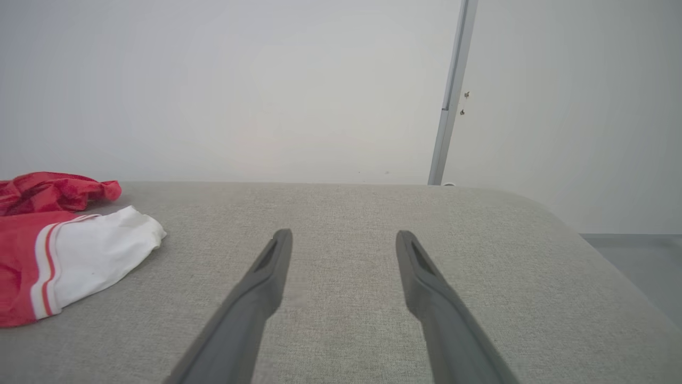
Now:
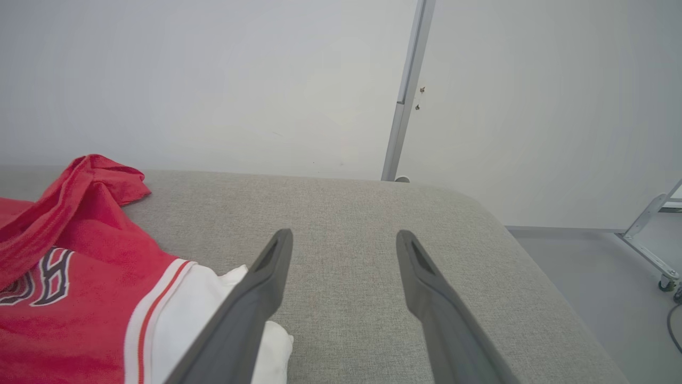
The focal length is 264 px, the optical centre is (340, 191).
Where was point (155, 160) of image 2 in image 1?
[214, 174]
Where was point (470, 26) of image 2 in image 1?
[513, 28]
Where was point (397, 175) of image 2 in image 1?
[443, 181]
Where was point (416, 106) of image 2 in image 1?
[461, 111]
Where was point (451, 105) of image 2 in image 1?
[498, 108]
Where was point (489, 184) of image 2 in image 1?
[545, 189]
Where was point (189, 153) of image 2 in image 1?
[243, 167]
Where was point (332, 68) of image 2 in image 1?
[376, 78]
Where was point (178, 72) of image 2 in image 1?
[236, 92]
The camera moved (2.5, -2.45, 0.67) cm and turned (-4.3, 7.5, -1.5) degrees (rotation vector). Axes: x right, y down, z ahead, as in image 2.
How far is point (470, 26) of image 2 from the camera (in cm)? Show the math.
Match in image 1: (513, 28)
Lens distortion: small
Corrected for the turn = (513, 28) rotated by (4.3, -7.5, 1.5) degrees = (478, 17)
Parallax in y = 17 - 26 = -9 px, too small to triangulate
Depth by eye ~ 52.2 cm
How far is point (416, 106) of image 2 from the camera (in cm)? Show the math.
Match in image 1: (461, 111)
Lens distortion: small
Corrected for the turn = (461, 111) rotated by (4.3, -7.5, 1.5) degrees = (426, 96)
Parallax in x = 426 - 416 = 10 px
Pixels from centre = 426 - 340 = 86 px
Depth = (focal length * move right - pixels from centre * move ahead) / parallax = (264 * 2.5 - 86 * 0.67) / 10 = (660 - 57.62) / 10 = 602.38 / 10 = 60.2 cm
